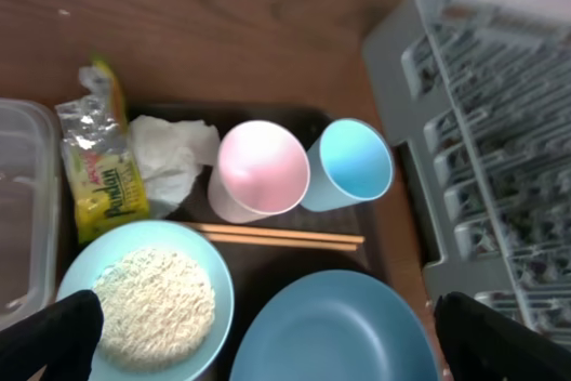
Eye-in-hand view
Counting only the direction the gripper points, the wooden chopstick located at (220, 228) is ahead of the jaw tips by 20.4 centimeters.
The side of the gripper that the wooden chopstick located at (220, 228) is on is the left.
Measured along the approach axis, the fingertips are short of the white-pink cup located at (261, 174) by 22.2 centimeters.
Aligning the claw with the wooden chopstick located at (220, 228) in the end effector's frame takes 4.8 centimeters left and 10.6 centimeters down.
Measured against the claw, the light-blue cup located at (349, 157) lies right.
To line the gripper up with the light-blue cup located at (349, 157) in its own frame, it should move 7.7 centimeters right and 5.5 centimeters down.
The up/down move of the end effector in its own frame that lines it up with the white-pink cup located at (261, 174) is 6.0 centimeters down.
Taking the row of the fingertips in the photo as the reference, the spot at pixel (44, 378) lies below it.
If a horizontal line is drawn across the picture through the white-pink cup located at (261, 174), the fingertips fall below it.
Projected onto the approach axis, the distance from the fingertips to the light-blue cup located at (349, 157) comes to 25.4 centimeters.
